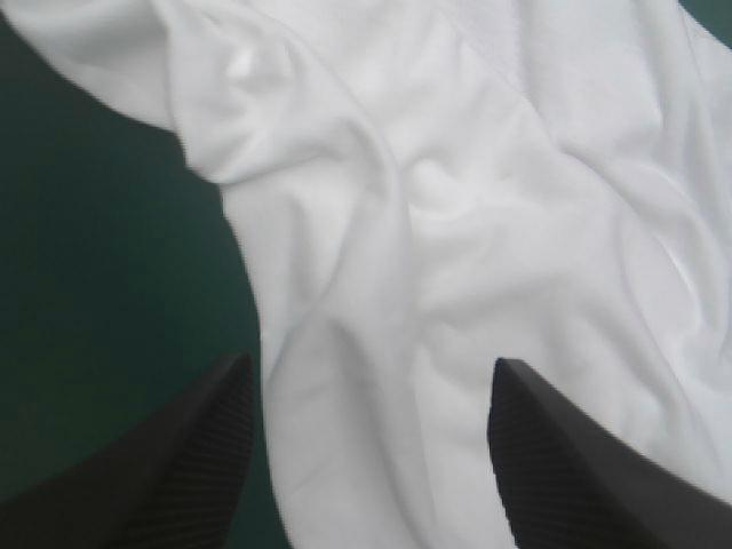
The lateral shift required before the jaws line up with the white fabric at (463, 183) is 4.0cm to the right.
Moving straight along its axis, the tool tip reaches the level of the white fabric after 13.0cm.
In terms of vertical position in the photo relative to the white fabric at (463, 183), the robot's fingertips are further down.
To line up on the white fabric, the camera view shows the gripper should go up.
